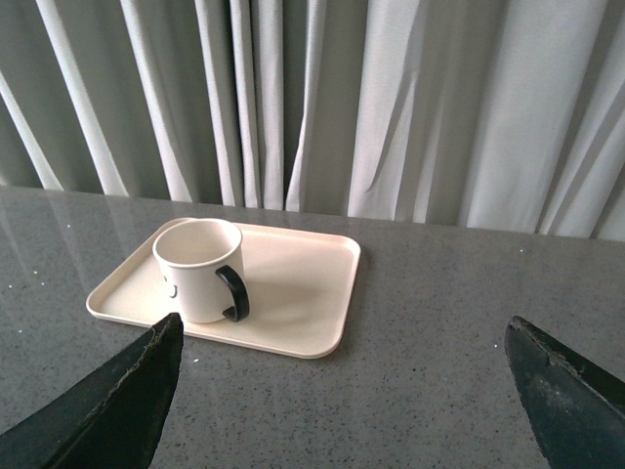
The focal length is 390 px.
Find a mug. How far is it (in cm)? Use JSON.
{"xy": [198, 254], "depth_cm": 45.5}
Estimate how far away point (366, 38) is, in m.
0.48
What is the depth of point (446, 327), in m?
0.43
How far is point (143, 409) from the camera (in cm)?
7.9
